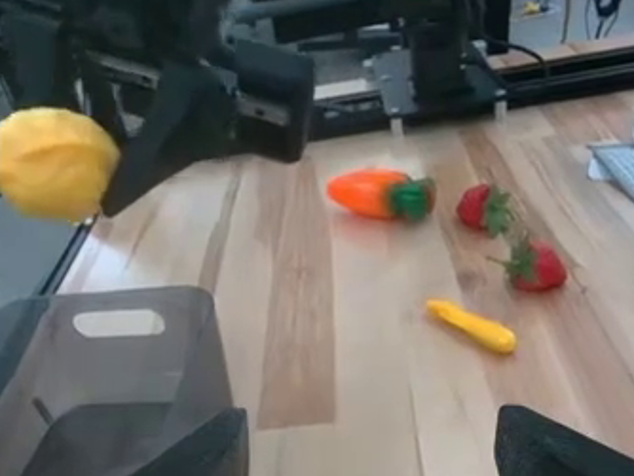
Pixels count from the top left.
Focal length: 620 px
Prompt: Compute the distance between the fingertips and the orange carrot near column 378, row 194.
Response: 0.405 m

